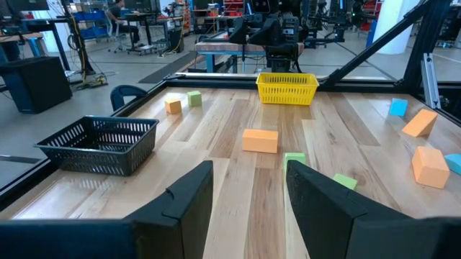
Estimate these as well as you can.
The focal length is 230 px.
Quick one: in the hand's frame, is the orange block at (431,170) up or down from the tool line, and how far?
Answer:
10.3 cm down
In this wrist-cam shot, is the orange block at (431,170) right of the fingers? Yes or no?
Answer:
yes
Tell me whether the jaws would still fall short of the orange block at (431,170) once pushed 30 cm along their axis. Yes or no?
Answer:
no
